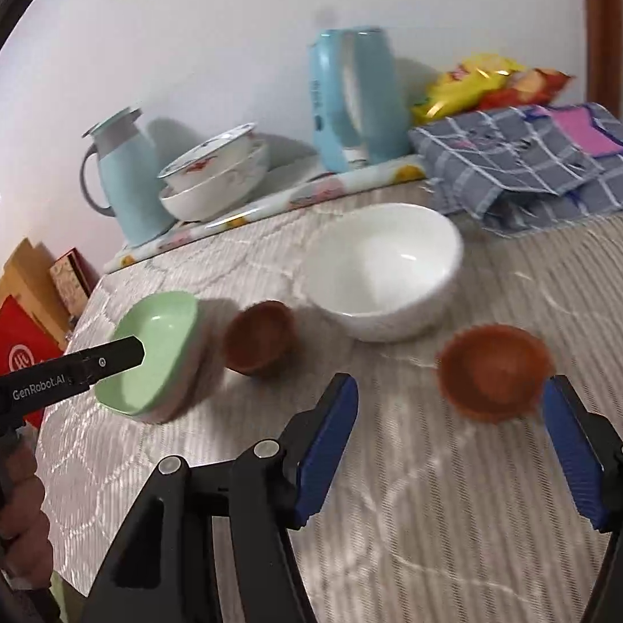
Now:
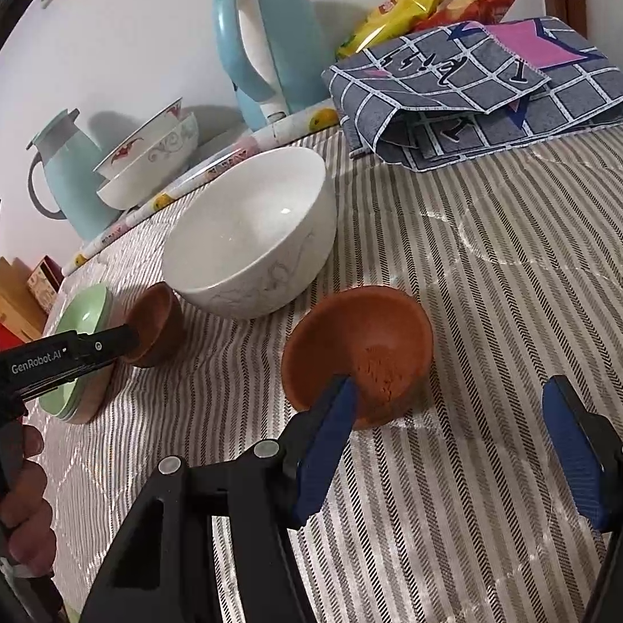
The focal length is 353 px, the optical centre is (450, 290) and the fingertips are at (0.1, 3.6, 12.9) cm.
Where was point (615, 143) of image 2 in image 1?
out of view
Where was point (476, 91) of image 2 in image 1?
[545, 173]
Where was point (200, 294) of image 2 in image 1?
[361, 317]
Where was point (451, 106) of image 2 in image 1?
[532, 187]
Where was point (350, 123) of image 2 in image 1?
[443, 186]
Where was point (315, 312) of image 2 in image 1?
[450, 344]
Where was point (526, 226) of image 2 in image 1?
[587, 287]
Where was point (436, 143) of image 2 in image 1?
[516, 215]
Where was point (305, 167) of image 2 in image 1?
[433, 225]
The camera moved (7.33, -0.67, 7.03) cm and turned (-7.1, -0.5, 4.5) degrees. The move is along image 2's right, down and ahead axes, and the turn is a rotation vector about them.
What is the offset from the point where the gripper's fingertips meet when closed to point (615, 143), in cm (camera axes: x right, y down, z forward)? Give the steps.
In image 1: out of view, so can't triangulate
Depth by eye ≈ 25.7 cm
Right of the camera ≈ 14.1 cm
Down from the camera ≈ -12.5 cm
From the fingertips = (right, down, depth) − fingertips = (14.1, -12.5, 25.7) − (0.1, 3.6, 12.9) = (14.0, -16.1, 12.8) cm
Between the fingers? no
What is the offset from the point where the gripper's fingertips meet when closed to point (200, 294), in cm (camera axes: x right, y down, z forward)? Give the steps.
In image 1: (361, 317)
Lens distortion: too large to triangulate
Depth by eye ≈ 14.6 cm
Right of the camera ≈ -12.6 cm
Down from the camera ≈ 0.2 cm
From the fingertips = (right, down, depth) − fingertips = (-12.6, 0.2, 14.6) − (0.1, 3.6, 12.9) = (-12.7, -3.4, 1.7) cm
Between the fingers? no
